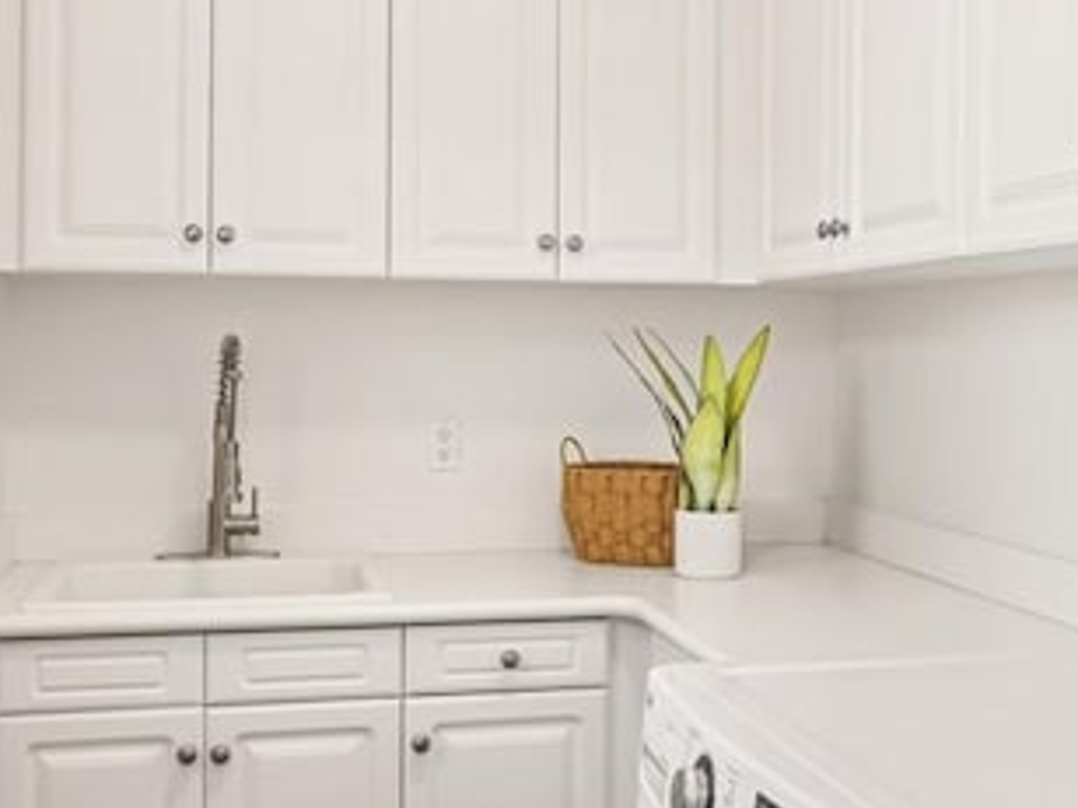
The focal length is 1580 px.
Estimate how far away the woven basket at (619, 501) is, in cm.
308.0
